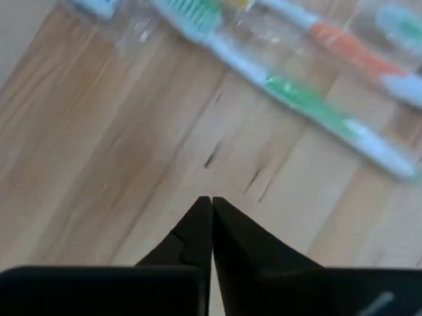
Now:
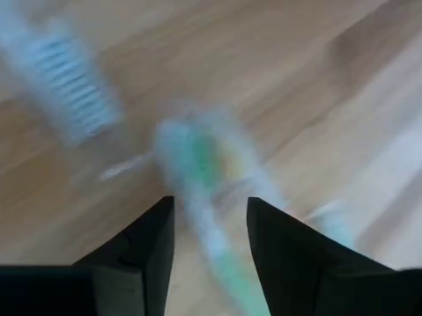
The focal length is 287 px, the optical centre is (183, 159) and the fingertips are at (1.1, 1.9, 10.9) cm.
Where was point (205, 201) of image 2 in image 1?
[216, 31]
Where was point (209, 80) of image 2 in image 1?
out of view
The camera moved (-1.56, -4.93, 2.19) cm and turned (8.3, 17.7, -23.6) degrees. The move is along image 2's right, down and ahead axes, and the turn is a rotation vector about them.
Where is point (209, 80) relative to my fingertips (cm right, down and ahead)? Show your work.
In image 1: out of view, so can't triangulate
Estimated depth ≈ 11.6 cm
Right of the camera = (x − centre x) × depth / focal length = (209 − 183) × 11.6 / 287 = 1.1 cm
Down from the camera = (y − centre y) × depth / focal length = (80 − 159) × 11.6 / 287 = -3.2 cm
From the fingertips = (right, down, depth) − fingertips = (1.1, -3.2, 11.6) − (1.1, 1.9, 10.9) = (0.0, -5.1, 0.7) cm
Between the fingers? no
